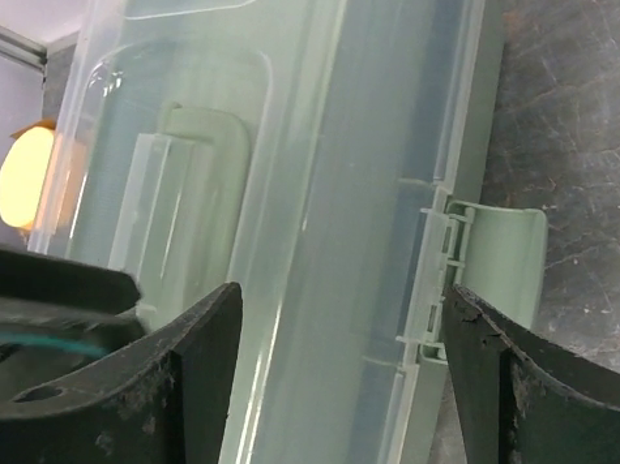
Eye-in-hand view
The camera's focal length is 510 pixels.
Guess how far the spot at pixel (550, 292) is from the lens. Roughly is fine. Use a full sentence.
The spot at pixel (550, 292) has a depth from the camera of 33 cm.
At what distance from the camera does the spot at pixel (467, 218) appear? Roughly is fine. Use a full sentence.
The spot at pixel (467, 218) lies at roughly 27 cm from the camera.
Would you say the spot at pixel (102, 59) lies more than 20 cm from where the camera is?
yes
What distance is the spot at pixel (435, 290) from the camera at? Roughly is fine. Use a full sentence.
The estimated depth of the spot at pixel (435, 290) from the camera is 26 cm.
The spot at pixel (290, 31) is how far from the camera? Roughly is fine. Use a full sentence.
Measured from the camera, the spot at pixel (290, 31) is 22 cm away.
